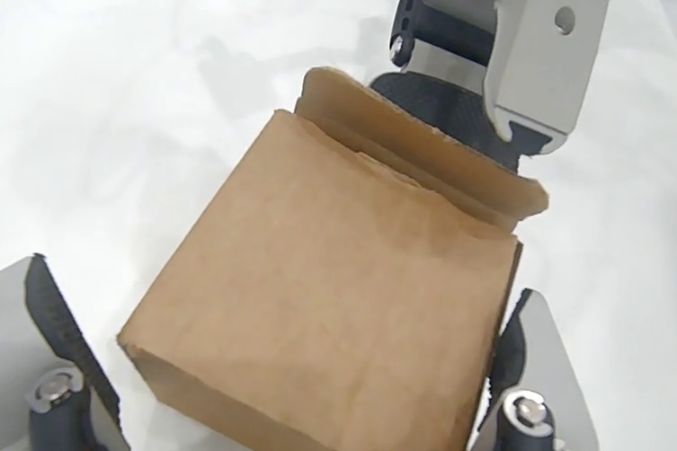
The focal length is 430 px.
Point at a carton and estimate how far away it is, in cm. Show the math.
Position in the image: (335, 333)
Edges: (205, 210), (488, 371)
Apparent span = √((488 - 205)² + (371 - 210)²) = 326 px
Physical span ≈ 8.0 cm
Distance = focal length · physical span / apparent span = 430 · 8.0 / 326 = 10.6 cm
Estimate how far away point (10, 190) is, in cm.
18.2
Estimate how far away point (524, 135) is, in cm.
10.8
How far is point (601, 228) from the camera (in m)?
0.25
